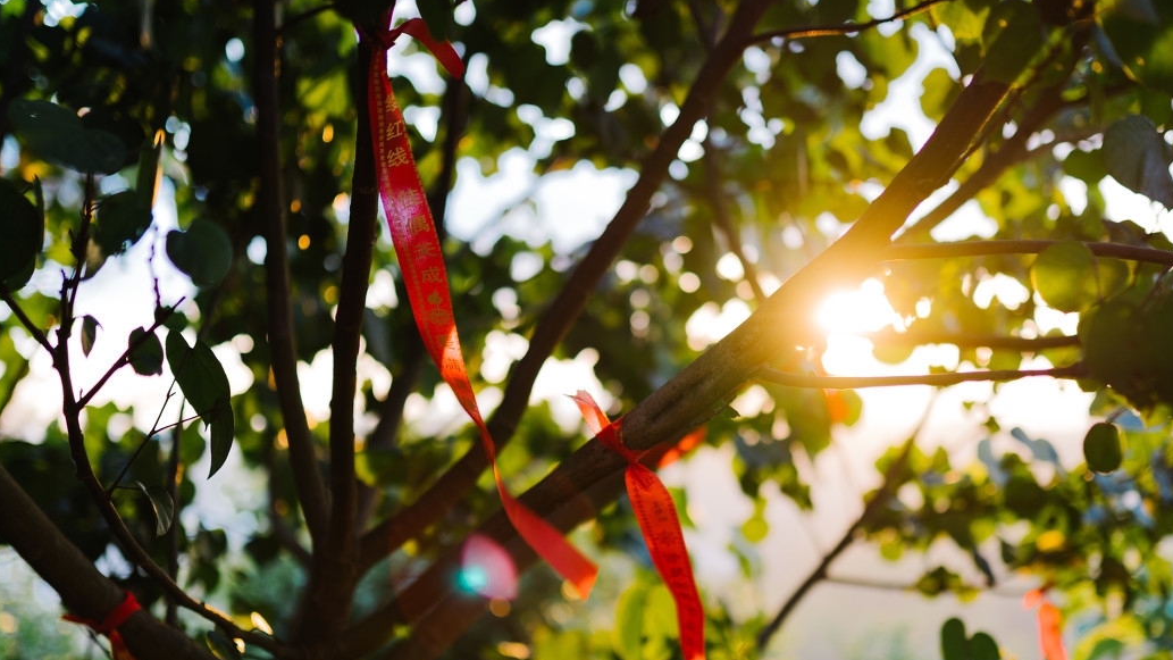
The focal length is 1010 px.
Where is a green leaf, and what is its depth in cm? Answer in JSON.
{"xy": [203, 392], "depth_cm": 67.5}
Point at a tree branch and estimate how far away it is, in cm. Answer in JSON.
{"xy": [650, 423], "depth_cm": 77.9}
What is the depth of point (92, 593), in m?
0.825
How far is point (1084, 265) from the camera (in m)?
0.652
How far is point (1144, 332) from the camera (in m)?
0.597
